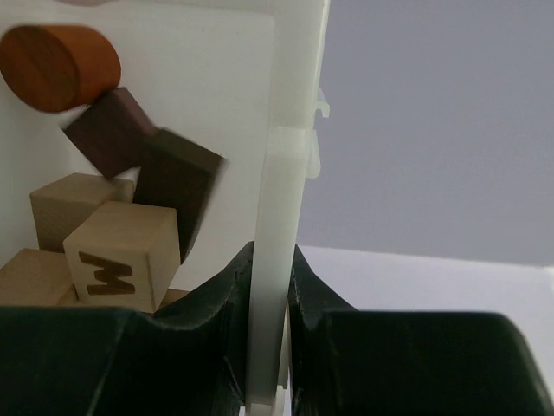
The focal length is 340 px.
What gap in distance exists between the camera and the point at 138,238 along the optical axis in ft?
0.43

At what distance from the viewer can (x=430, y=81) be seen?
401 millimetres

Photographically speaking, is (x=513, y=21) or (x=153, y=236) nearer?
(x=153, y=236)

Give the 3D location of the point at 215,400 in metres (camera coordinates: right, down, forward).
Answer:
(-0.014, 0.041, 0.071)

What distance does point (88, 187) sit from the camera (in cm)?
15.4

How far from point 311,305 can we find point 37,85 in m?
0.13

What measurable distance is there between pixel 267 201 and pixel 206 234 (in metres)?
0.10

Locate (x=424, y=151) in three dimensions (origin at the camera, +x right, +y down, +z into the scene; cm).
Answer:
(18.5, -7.2, 44.7)

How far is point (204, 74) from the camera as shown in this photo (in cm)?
15.1

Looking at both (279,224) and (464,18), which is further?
(464,18)

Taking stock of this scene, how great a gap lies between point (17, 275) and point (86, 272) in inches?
1.30

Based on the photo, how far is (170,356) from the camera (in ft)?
0.16

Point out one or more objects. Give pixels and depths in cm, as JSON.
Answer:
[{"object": "reddish-brown cylinder", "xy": [57, 57], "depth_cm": 12.7}, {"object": "white plastic box", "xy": [290, 173], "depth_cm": 8.4}]

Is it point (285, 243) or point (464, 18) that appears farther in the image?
point (464, 18)

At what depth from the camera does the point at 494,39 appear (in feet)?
1.24

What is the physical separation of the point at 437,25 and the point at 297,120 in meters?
0.38

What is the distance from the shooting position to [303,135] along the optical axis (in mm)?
82

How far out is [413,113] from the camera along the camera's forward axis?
0.42 m
